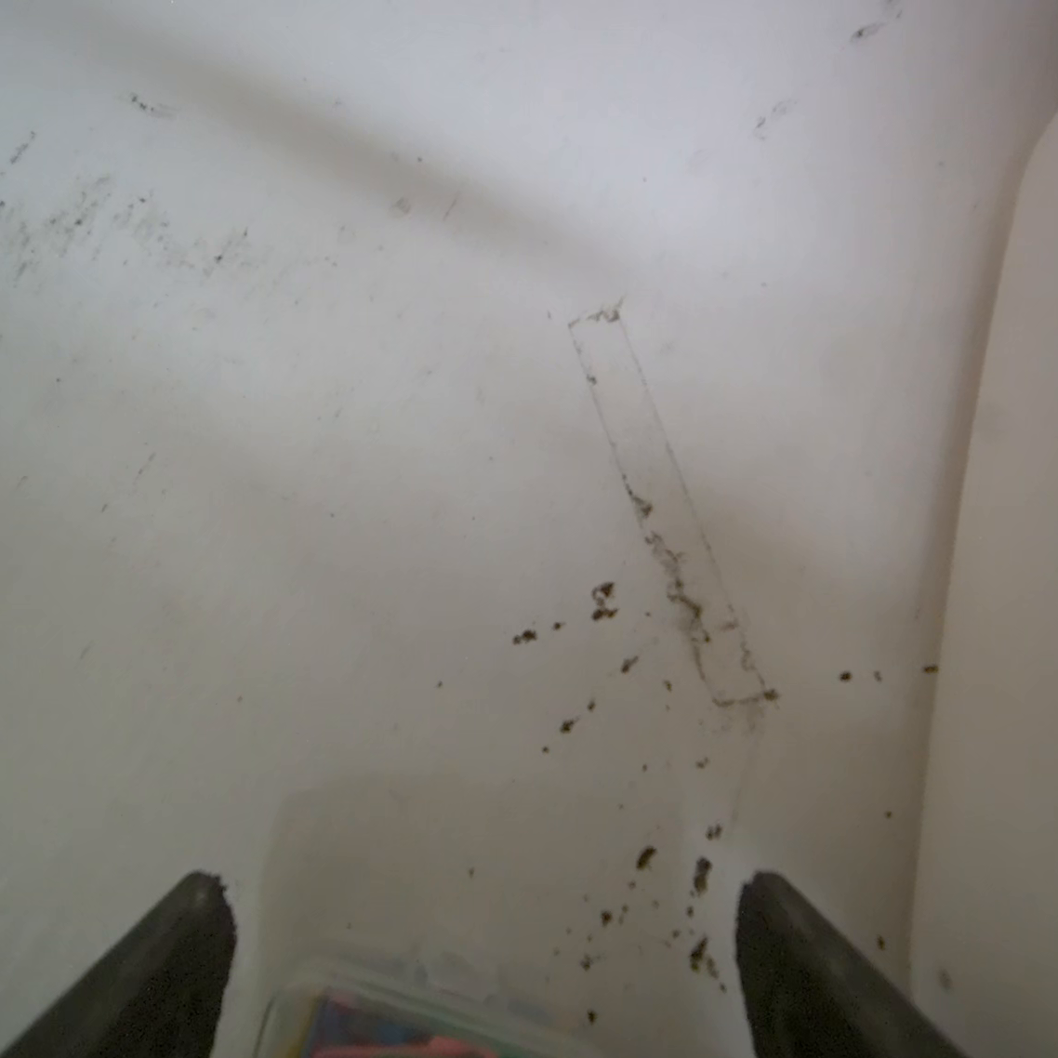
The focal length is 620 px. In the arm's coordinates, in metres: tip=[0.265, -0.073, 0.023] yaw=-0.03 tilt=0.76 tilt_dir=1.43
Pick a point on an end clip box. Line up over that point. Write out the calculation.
End clip box: at (438, 1051)
Spot straight below the gripper: (479, 886)
Gap right in the picture ≈ -0.007 m
Gap up in the picture ≈ -0.023 m
Picture right, in the arm's axes = (cos(yaw), sin(yaw)) = (cos(-0.03), sin(-0.03)) = (1.000, -0.030)
Picture up, in the arm's axes = (-sin(yaw), cos(yaw)) = (0.030, 1.000)
Move = gap right × picture right + gap up × picture up = -0.007 × (1.000, -0.030) + (-0.023) × (0.030, 1.000) = (-0.008, -0.023) m
New position = tip + move = (0.265, -0.073) + (-0.008, -0.023) = (0.257, -0.096) m
Distance to move = √((-0.008)² + (-0.023)²) = 0.024 m
Lined up to begin with (within 0.02 m)? 0.024 ≥ 0.02, so no
